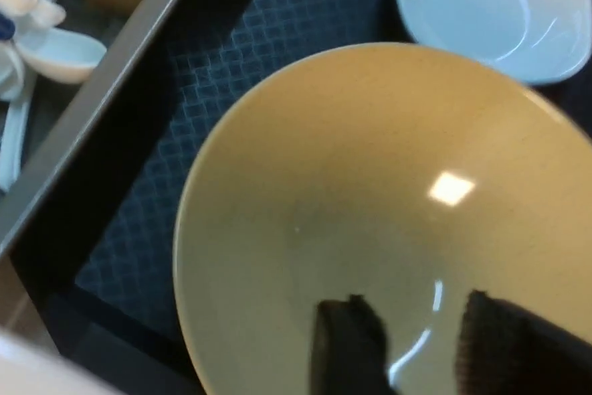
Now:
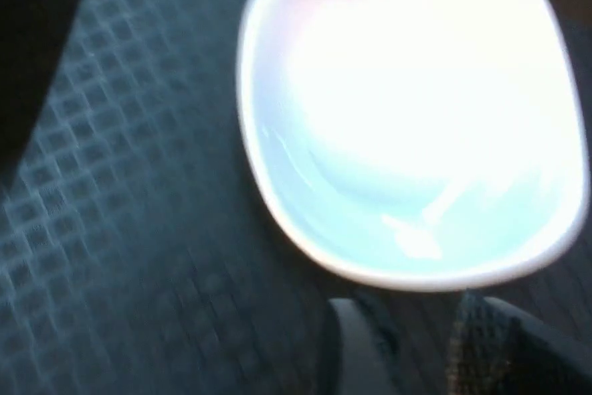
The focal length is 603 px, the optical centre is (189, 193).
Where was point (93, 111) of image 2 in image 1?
out of view
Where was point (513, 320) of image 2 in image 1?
on the gripper
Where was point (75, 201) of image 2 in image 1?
[280, 18]
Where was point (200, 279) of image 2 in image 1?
hidden
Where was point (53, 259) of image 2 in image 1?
[264, 47]
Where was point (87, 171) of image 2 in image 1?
[289, 3]
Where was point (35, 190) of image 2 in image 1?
[258, 8]
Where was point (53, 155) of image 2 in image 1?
out of view
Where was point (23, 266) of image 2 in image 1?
[247, 48]
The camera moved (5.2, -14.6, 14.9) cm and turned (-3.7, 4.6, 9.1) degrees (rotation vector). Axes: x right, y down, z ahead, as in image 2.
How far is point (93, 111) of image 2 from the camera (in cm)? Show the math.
Same point in image 1: out of view, so can't triangulate
Depth ≈ 24.6 cm
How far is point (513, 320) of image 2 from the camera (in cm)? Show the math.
Same point in image 1: it moves with the camera, so can't triangulate
Depth ≈ 10.5 cm
